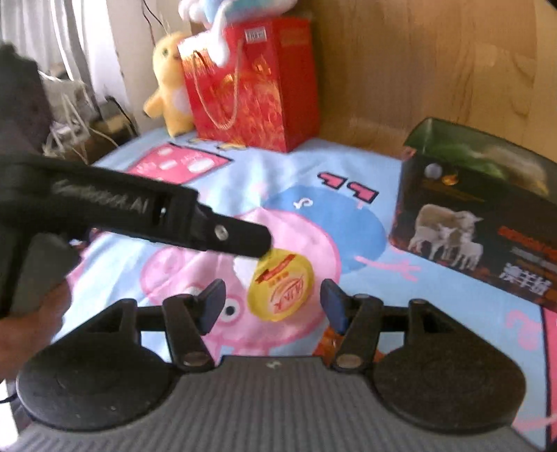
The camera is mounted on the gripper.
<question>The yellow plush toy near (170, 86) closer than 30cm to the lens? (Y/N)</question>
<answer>N</answer>
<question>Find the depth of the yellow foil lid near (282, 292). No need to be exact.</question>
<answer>14cm</answer>
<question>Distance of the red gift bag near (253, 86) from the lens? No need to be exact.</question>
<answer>32cm</answer>
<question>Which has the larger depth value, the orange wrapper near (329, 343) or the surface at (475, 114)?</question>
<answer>the surface at (475, 114)</answer>
